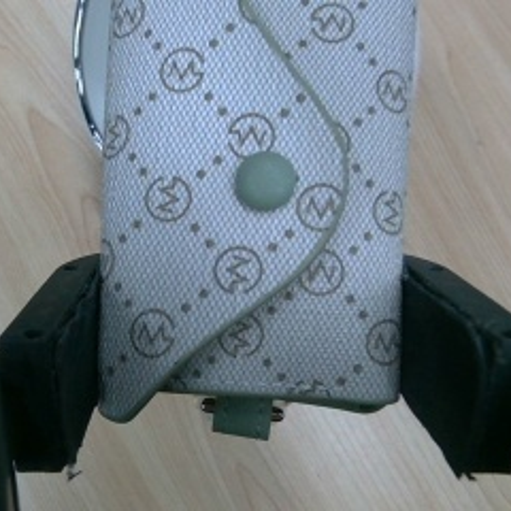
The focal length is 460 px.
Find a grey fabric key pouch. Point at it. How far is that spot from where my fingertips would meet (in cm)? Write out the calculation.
Where the fingertips would meet: at (242, 282), depth: about 11.2 cm
Grey fabric key pouch: at (260, 86), depth: about 7.4 cm
Forward = object depth - fingertip depth = 7.4 - 11.2 = -3.8 cm
Right of the fingertips: about 0.0 cm
Down from the fingertips: about -3.4 cm
Total distance = sqrt(forward^2 + right^2 + down^2) = sqrt((-3.8)^2 + 0.0^2 + (-3.4)^2) = 5.1 cm
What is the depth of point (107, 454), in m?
0.238
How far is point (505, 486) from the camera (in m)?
0.254
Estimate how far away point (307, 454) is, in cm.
24.6
